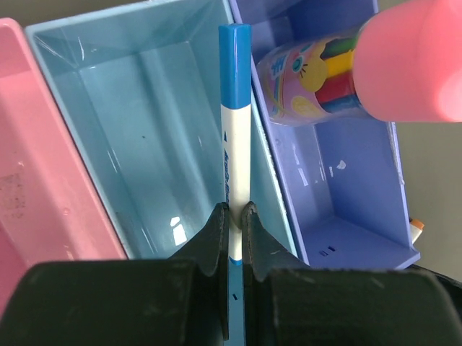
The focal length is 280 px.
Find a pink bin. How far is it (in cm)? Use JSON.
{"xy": [53, 218], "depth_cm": 16.9}
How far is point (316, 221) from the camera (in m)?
0.227
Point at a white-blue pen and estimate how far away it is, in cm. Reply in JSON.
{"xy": [234, 36], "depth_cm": 9.4}
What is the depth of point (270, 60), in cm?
16.3
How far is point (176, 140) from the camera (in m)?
0.182
